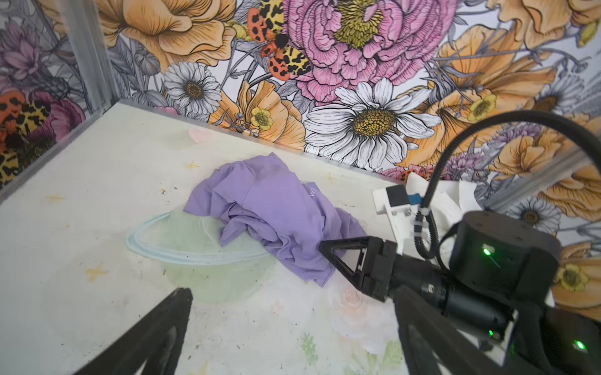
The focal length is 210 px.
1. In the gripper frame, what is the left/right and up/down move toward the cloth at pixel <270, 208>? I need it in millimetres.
left 32 millimetres; down 94 millimetres
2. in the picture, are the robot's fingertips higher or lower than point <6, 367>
higher
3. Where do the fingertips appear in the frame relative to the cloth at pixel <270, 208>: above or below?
below
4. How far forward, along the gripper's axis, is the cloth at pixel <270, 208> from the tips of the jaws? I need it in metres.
0.214 metres
